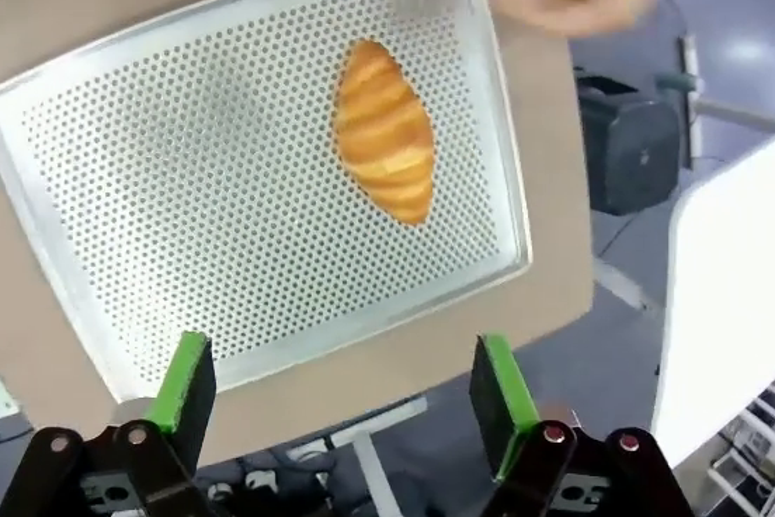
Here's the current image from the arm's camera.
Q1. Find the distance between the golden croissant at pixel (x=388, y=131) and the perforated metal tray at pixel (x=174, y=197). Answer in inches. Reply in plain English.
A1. The Euclidean distance from the golden croissant at pixel (x=388, y=131) to the perforated metal tray at pixel (x=174, y=197) measures 6.7 inches.

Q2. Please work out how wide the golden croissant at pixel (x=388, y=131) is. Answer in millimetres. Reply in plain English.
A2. The physical width of the golden croissant at pixel (x=388, y=131) comes out to 72 millimetres.

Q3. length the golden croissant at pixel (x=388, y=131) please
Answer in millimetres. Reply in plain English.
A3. The longest side of the golden croissant at pixel (x=388, y=131) is approximately 125 millimetres.

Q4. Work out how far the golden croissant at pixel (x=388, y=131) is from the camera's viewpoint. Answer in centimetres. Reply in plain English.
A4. From the viewpoint of this photo, the golden croissant at pixel (x=388, y=131) is 35.6 centimetres away.

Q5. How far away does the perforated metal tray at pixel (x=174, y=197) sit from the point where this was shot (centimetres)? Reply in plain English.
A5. Measured from the camera, the perforated metal tray at pixel (x=174, y=197) is 37.9 centimetres away.

